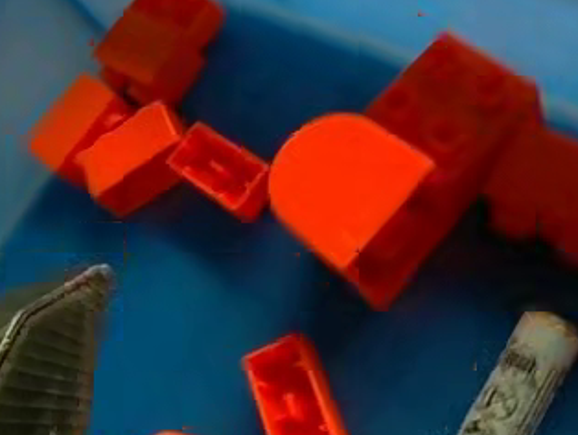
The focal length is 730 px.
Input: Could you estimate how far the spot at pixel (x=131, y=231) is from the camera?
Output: 22.2 centimeters
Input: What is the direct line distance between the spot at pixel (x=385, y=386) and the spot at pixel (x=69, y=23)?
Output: 15.5 centimeters
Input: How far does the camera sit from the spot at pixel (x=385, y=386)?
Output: 17.2 centimeters
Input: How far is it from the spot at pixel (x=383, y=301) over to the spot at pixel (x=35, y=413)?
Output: 11.0 centimeters
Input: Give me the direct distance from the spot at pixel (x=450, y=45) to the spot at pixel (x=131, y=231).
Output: 10.9 centimeters
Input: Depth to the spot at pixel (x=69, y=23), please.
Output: 23.8 centimeters
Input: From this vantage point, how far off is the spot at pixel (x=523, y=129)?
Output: 16.7 centimeters
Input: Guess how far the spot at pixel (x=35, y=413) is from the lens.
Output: 7.4 centimeters
